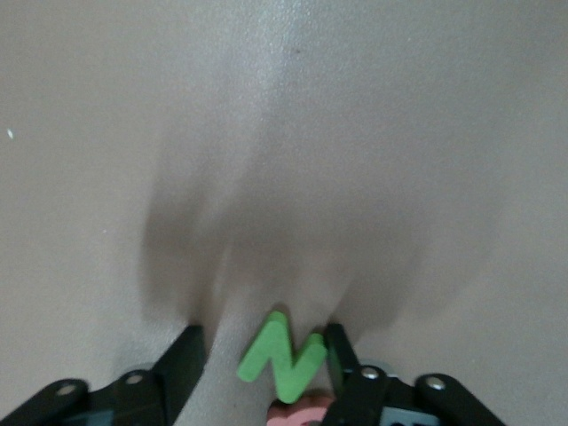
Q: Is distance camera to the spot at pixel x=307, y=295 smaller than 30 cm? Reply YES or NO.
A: YES
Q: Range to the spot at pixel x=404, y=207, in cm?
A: 14.0 cm
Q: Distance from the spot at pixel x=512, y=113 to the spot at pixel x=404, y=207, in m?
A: 0.055 m
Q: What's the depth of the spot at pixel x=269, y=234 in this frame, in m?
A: 0.142 m
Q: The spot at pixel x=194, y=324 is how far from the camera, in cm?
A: 14.9 cm
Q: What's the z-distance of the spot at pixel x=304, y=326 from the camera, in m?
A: 0.150 m
